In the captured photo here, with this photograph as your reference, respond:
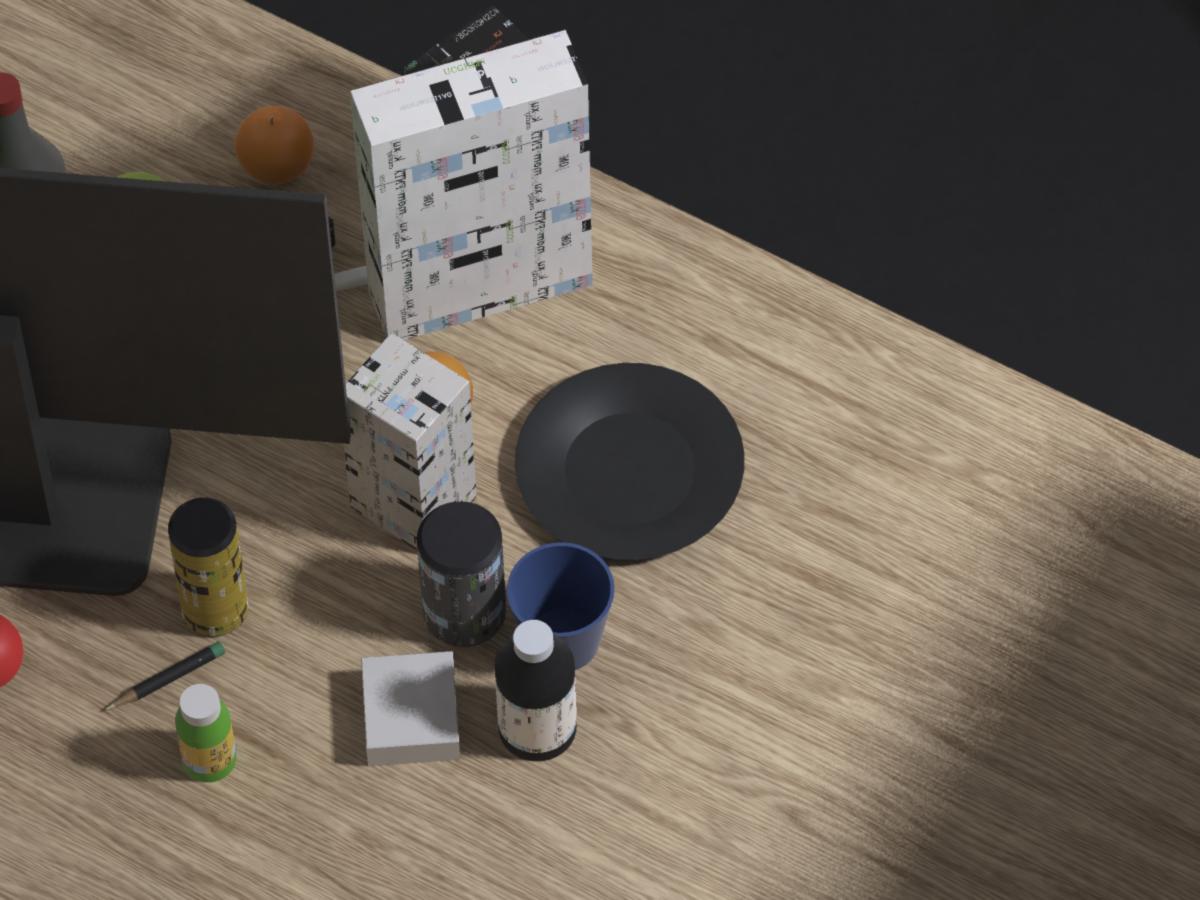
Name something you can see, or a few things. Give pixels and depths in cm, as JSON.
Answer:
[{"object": "marker", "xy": [171, 674], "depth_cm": 390.7}, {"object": "box", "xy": [410, 708], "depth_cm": 386.6}]

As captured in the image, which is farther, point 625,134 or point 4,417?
point 625,134

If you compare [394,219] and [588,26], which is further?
[588,26]

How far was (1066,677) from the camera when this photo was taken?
3.908 metres

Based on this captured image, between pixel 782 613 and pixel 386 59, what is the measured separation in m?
1.455

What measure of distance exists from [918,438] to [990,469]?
6.4 centimetres

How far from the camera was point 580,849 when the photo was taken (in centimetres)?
383.6

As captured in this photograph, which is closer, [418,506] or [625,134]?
[418,506]

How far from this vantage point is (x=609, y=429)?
4.026 meters

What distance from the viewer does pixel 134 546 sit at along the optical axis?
396.8cm

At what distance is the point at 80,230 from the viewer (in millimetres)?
3651

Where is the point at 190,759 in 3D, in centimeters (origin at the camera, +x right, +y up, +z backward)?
(-31.6, -23.9, -384.3)

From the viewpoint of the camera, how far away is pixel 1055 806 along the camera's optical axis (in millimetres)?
3850

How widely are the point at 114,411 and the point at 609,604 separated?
16.23 inches

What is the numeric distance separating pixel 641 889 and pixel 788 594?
0.284m

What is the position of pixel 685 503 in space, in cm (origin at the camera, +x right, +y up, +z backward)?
(6.8, -4.3, -398.8)

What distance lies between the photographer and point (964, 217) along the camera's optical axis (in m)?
5.129

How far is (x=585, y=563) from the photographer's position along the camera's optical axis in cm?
389.0
